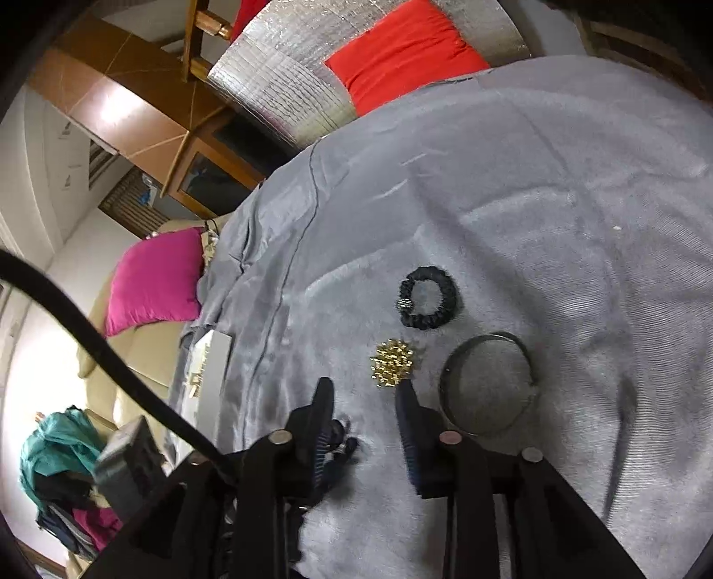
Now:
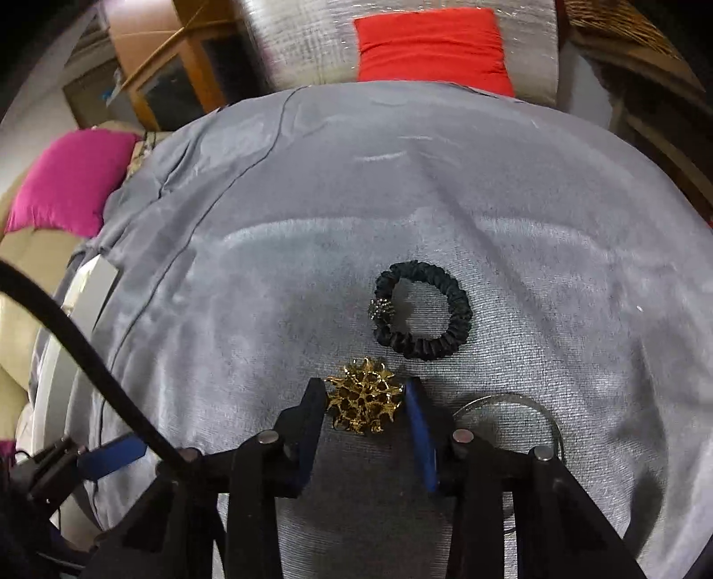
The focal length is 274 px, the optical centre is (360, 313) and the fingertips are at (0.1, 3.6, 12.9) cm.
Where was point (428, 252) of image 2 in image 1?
[427, 257]
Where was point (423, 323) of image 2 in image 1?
[430, 305]
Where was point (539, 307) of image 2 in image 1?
[511, 266]
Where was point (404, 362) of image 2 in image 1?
[421, 333]
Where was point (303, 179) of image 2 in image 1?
[344, 226]
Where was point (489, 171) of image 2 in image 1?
[464, 169]
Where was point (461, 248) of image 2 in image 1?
[448, 247]
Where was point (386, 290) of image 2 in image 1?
[405, 292]
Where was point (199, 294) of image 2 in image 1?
[299, 333]
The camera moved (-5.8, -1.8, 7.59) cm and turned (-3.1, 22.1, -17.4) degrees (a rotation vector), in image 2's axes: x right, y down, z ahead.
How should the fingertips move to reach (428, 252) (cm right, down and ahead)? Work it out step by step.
In image 1: (427, 257)
Lens distortion: small
Without the rotation = (427, 257) rotated by (3.1, -22.1, 17.4) degrees = (337, 250)
Shift in x = 337 - 428 = -91 px
Pixels from centre = 337 - 360 = -23 px
Depth = (focal length * move right - pixels from centre * move ahead) / shift = (274 * (-5.8) - (-23) * 7.59) / (-91) = (-1589.2 - (-174.57)) / (-91) = -1414.63 / (-91) = 15.5 cm
Right of the camera ≈ 4.0 cm
Down from the camera ≈ -3.6 cm
Offset = (right, down, depth) - fingertips = (4.0, -3.6, 15.5) - (0.1, 3.6, 12.9) = (3.9, -7.2, 2.6) cm
Would the fingertips close on that exact spot? no
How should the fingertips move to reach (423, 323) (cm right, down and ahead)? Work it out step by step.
In image 1: (430, 305)
Lens distortion: small
Without the rotation = (430, 305) rotated by (3.1, -22.1, 17.4) degrees = (326, 296)
Shift in x = 326 - 423 = -97 px
Pixels from centre = 326 - 360 = -34 px
Depth = (focal length * move right - pixels from centre * move ahead) / shift = (274 * (-5.8) - (-34) * 7.59) / (-97) = (-1589.2 - (-258.06)) / (-97) = -1331.14 / (-97) = 13.7 cm
Right of the camera = (x - centre x) * depth / focal length = (423 - 360) * 13.7 / 274 = 3.1 cm
Down from the camera = (y - centre y) * depth / focal length = (323 - 313) * 13.7 / 274 = 0.5 cm
Offset = (right, down, depth) - fingertips = (3.1, 0.5, 13.7) - (0.1, 3.6, 12.9) = (3.0, -3.1, 0.8) cm
Would the fingertips close on that exact spot? no
